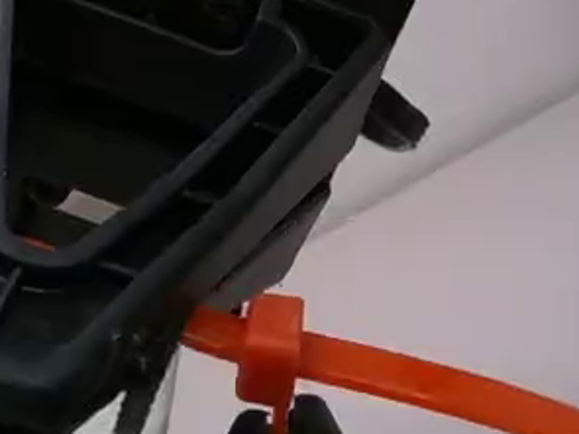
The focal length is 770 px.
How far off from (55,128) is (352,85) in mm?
46

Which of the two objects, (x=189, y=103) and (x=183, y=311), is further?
(x=189, y=103)

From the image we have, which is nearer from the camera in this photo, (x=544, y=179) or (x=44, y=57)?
(x=44, y=57)

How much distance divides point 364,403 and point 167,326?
2.103ft

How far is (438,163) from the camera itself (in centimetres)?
97.8

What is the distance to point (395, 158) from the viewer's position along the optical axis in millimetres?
973

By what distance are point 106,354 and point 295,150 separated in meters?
0.04

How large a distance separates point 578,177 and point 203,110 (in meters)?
0.75

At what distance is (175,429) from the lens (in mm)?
832

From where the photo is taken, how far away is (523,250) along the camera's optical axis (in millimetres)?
746

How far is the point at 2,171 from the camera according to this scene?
70 mm

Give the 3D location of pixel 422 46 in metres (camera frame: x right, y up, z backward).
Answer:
(0.159, 0.205, -0.909)

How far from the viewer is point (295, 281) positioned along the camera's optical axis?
953 millimetres

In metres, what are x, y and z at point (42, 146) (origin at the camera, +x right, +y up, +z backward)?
(-0.036, 0.010, -0.112)

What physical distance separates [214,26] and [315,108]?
24 millimetres

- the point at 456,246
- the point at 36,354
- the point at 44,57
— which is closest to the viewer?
the point at 36,354

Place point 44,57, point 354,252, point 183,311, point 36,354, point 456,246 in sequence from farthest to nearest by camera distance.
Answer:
point 354,252 → point 456,246 → point 44,57 → point 183,311 → point 36,354

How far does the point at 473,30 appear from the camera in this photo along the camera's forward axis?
901 millimetres

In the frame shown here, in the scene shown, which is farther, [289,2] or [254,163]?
[289,2]

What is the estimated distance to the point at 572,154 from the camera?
0.83 m

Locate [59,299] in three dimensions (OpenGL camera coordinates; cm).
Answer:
(-1.9, -0.7, -6.5)

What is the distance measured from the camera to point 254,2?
0.347 ft
